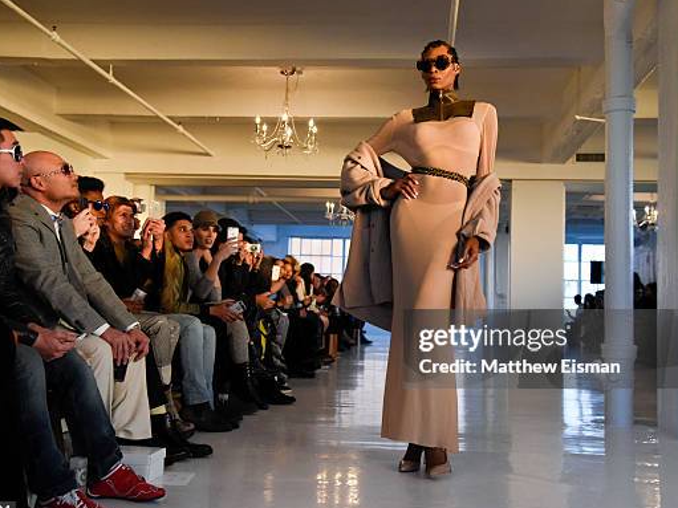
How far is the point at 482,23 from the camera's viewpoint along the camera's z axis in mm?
7857

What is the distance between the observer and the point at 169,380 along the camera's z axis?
3825mm

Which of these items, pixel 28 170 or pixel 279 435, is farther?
pixel 279 435

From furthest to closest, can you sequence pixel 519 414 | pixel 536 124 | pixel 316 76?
1. pixel 536 124
2. pixel 316 76
3. pixel 519 414

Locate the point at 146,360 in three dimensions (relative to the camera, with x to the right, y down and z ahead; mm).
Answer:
(-736, 406, 3431)

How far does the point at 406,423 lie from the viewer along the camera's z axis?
3.40 meters

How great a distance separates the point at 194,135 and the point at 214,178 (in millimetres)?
1027

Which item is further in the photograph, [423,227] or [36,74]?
[36,74]

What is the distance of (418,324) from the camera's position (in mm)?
3457

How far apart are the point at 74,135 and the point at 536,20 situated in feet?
22.6

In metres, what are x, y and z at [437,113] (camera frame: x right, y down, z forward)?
(0.39, -0.56, 3.56)

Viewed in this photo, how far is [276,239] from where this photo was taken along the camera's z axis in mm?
30874

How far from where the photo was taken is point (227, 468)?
3.40 meters

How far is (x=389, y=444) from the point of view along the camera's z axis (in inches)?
161

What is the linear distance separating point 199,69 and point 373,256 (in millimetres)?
7242

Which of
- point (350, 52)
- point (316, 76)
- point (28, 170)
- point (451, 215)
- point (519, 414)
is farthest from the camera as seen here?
point (316, 76)

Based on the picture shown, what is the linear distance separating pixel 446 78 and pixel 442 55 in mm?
94

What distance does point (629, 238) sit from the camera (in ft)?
18.8

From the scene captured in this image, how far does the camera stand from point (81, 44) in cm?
830

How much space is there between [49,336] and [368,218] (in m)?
1.57

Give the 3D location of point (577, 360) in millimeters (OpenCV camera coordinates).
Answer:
(3108, 1381, 11720)

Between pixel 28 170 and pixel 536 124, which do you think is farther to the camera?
pixel 536 124

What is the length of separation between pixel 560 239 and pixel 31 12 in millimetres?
8570
